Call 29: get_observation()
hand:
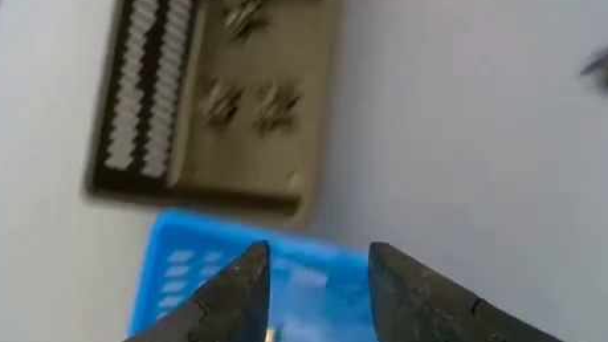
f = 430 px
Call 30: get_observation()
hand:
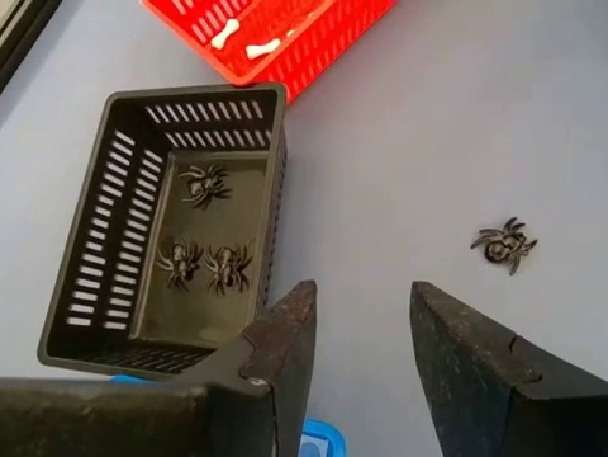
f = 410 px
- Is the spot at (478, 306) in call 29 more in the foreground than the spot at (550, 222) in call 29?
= yes
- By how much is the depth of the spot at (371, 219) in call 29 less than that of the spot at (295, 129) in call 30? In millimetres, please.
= 60
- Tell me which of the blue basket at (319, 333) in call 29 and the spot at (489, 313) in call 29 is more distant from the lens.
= blue basket at (319, 333) in call 29
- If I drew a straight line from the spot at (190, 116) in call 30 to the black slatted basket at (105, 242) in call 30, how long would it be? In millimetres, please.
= 89
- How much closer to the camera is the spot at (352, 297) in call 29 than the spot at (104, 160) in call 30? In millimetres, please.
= 34
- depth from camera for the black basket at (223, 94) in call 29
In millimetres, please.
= 241
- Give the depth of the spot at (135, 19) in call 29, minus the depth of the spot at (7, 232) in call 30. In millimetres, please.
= -93
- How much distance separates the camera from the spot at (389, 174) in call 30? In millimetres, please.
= 247
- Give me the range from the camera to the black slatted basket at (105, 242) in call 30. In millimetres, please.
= 239
